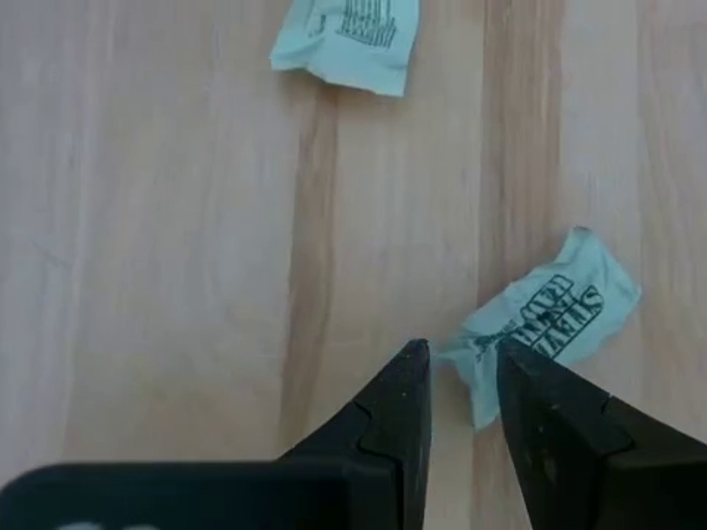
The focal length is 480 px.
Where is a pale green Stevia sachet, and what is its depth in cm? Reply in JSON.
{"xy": [345, 37], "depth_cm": 11.7}
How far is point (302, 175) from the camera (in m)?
0.117
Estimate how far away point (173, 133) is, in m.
0.113
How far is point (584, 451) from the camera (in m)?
0.063
